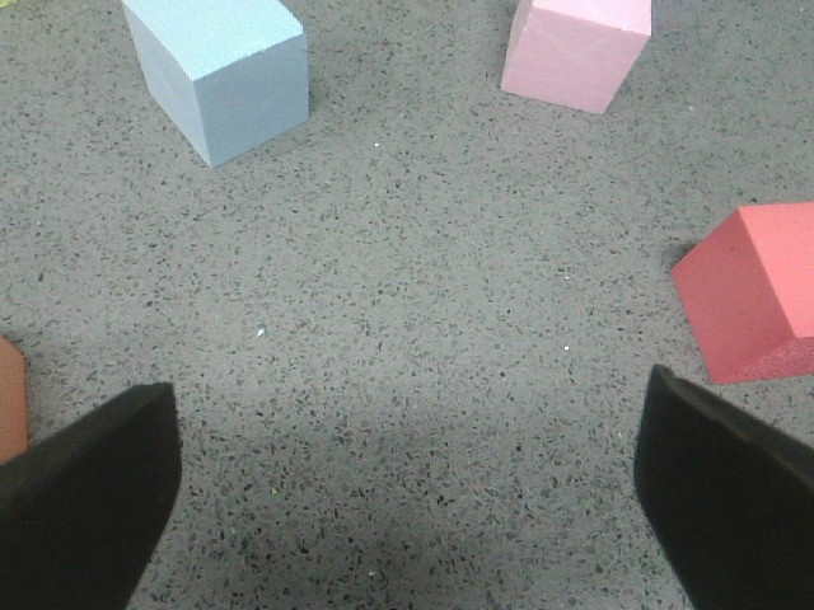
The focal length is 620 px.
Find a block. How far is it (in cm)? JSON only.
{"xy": [224, 64], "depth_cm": 26.9}
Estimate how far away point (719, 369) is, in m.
0.290
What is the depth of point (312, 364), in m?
0.275
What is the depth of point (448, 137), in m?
0.345
